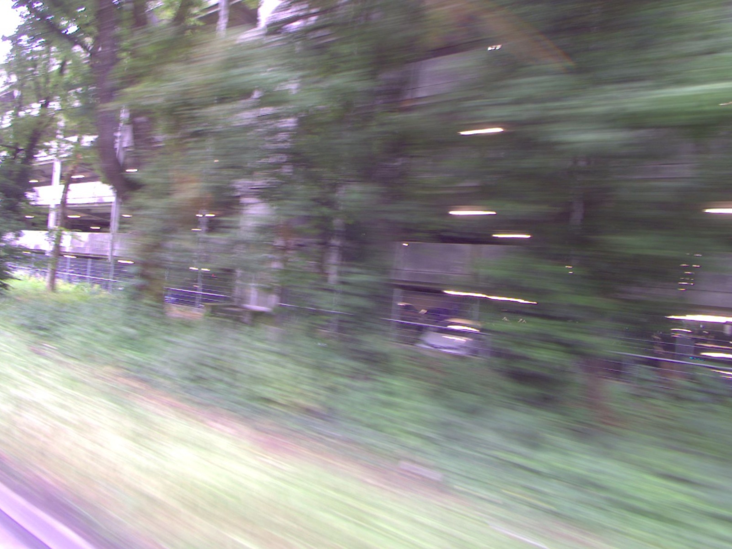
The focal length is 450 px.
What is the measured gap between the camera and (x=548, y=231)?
14.8 ft

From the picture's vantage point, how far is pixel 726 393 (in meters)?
9.82

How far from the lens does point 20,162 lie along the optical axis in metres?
14.5

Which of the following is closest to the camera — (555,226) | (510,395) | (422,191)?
(555,226)

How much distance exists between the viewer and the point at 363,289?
5.36m

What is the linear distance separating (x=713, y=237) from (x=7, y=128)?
59.8 feet

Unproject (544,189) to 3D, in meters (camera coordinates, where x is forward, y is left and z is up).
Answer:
(4.50, -1.73, 0.79)

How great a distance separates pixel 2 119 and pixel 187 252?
1282cm

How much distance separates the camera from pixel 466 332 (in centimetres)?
1348

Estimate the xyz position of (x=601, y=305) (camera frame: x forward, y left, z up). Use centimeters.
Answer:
(405, -206, -27)

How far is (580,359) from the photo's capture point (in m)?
4.35

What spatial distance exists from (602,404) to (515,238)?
14.4ft

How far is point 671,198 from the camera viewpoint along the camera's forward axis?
434cm

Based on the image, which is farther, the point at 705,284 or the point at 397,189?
the point at 397,189

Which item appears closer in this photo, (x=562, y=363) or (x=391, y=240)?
(x=562, y=363)

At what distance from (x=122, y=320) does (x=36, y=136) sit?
40.0 ft

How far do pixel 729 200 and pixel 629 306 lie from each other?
1.23m

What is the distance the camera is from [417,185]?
725 centimetres

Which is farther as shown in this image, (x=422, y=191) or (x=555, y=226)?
(x=422, y=191)

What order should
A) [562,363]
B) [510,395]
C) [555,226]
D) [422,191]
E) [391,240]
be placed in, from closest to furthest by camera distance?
[562,363], [555,226], [391,240], [422,191], [510,395]

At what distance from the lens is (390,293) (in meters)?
5.32

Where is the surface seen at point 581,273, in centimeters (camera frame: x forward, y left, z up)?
(465, -216, 1)

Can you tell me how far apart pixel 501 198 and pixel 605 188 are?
94 cm
